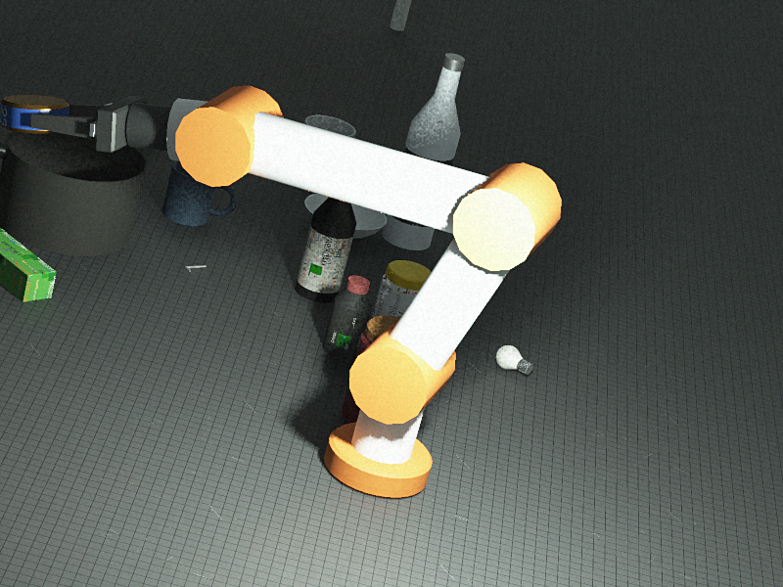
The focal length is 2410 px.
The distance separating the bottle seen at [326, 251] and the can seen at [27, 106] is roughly 1.9 feet.
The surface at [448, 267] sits 9.3 feet from the camera.
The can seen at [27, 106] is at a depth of 9.7 feet.
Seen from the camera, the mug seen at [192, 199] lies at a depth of 11.5 feet.
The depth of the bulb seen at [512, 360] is 10.9 feet.
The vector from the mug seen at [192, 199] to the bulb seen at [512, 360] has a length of 1.8 feet.
